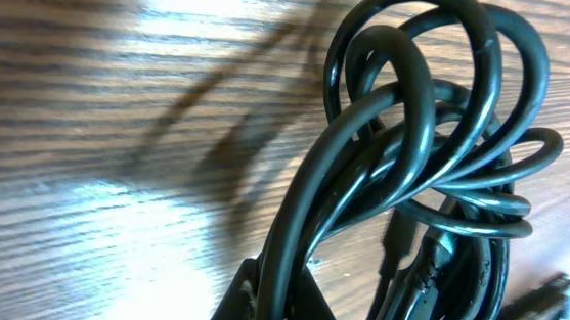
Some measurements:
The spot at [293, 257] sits 7.1 cm from the camera.
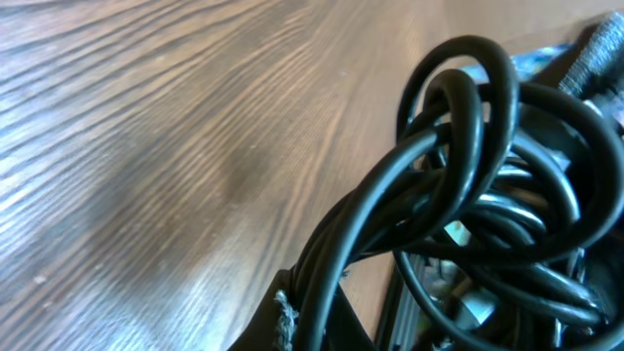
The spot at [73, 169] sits 13.0 cm from the camera.
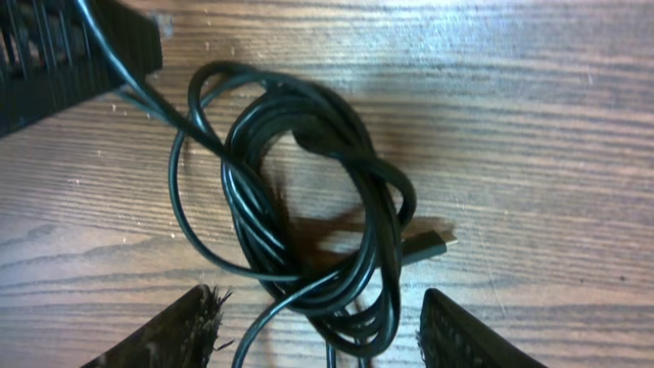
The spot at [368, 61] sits 13.9 cm from the camera.
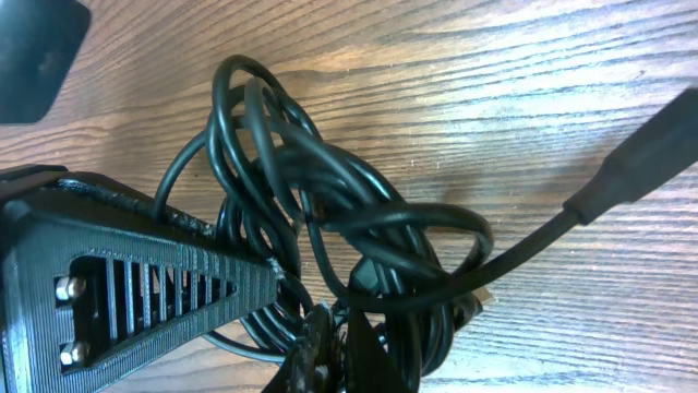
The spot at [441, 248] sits 17.7 cm from the camera.
